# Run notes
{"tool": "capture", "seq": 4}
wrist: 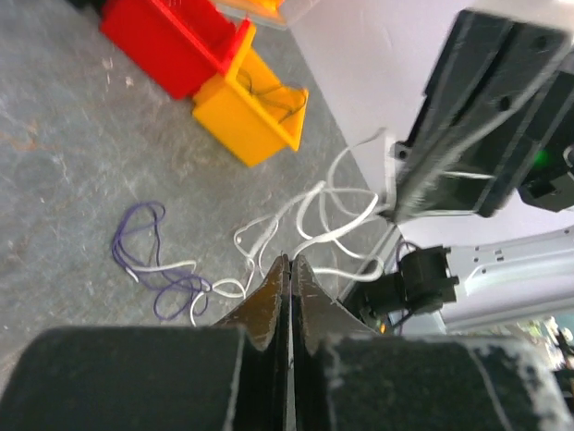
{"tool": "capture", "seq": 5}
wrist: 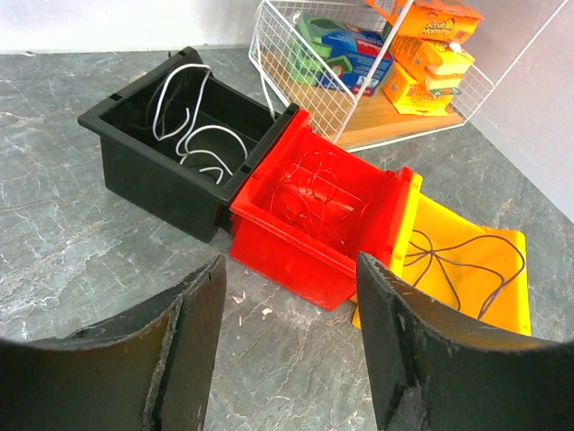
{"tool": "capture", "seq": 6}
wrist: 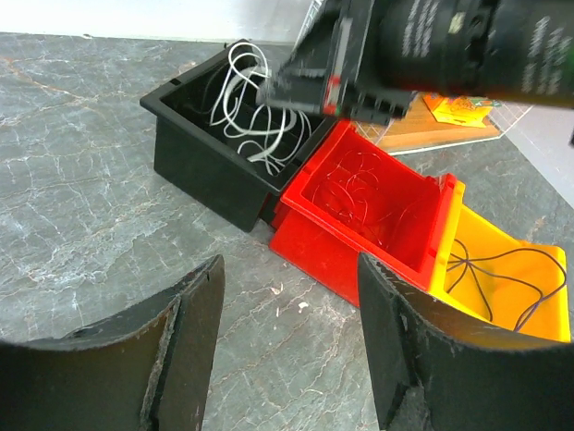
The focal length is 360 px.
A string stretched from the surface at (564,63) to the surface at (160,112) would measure 23.0 centimeters.
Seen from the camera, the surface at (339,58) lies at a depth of 19.5 centimeters.
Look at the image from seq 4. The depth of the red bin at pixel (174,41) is 36.4 centimeters.
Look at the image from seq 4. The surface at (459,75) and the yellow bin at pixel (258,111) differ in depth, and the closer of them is the surface at (459,75).
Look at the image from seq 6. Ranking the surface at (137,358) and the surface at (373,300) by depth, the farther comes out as the surface at (373,300).
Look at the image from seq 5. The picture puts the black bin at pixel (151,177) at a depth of 27.2 centimeters.
